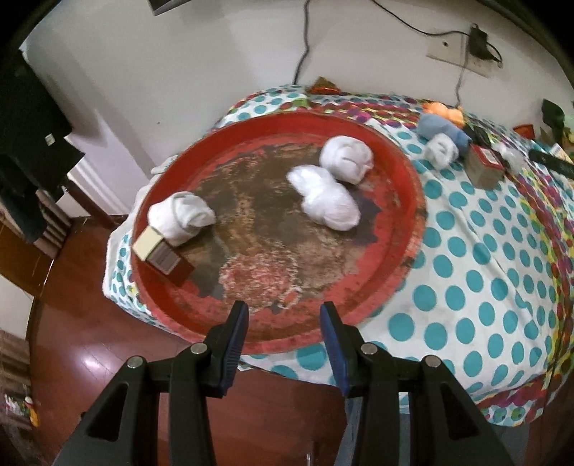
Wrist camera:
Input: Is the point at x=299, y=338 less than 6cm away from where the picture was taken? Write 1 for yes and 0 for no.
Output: 0
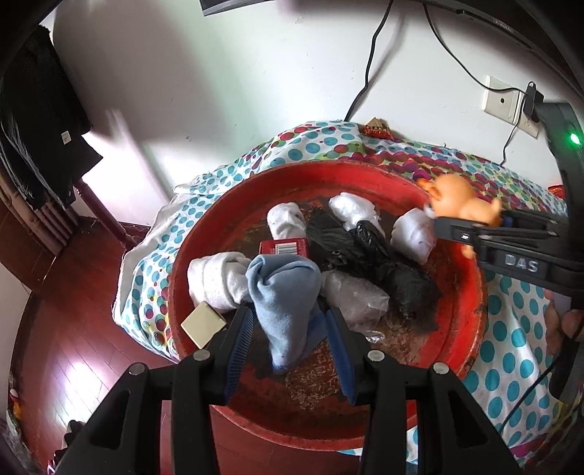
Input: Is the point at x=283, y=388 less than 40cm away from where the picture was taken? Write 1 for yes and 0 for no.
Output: 1
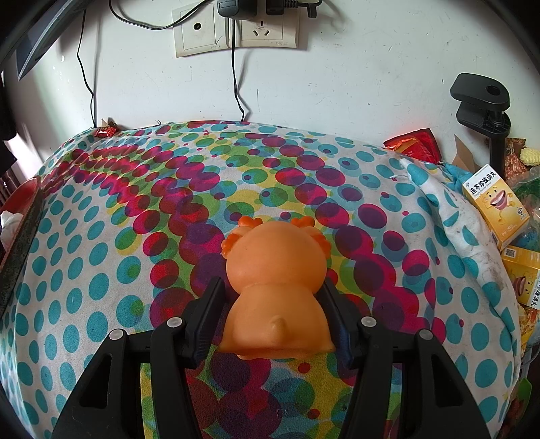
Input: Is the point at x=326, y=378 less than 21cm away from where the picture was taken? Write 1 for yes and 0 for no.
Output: 1
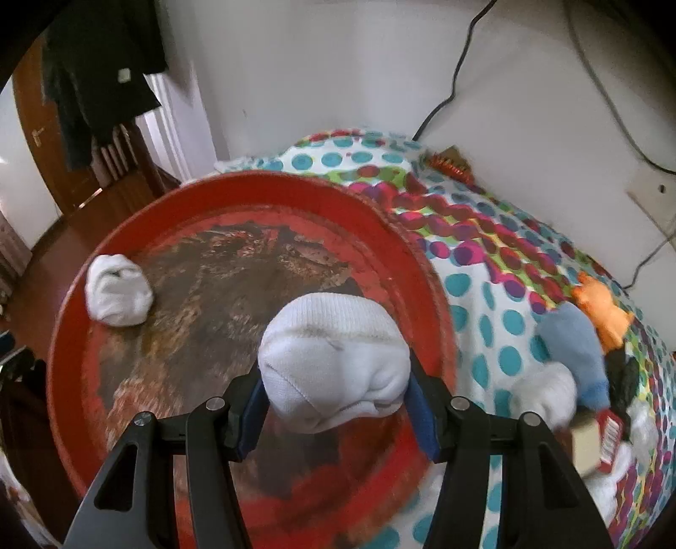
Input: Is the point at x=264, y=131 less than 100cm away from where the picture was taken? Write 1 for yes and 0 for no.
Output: 1
